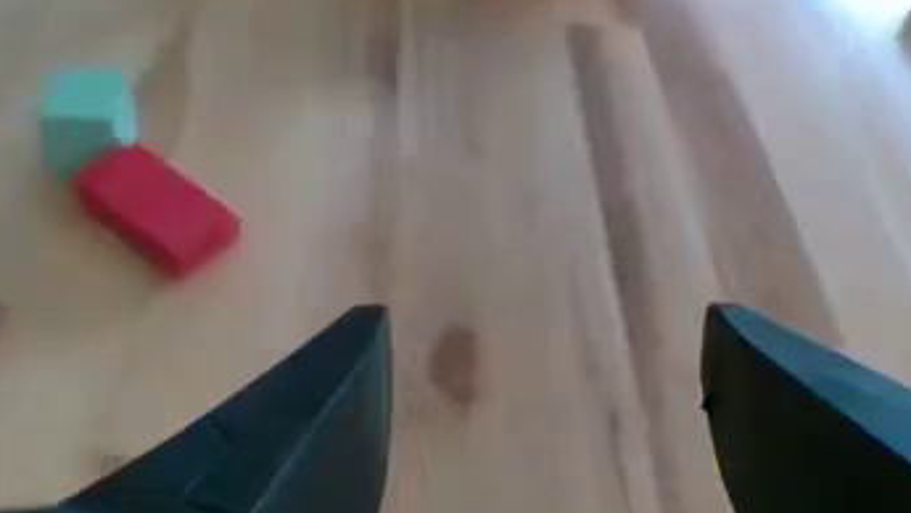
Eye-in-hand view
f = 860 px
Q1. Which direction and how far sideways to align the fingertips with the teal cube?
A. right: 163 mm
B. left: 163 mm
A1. B

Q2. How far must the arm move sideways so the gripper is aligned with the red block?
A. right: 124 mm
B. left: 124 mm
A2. B

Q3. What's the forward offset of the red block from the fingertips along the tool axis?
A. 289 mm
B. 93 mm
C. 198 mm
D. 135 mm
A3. C

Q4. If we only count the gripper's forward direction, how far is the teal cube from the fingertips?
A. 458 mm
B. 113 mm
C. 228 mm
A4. C

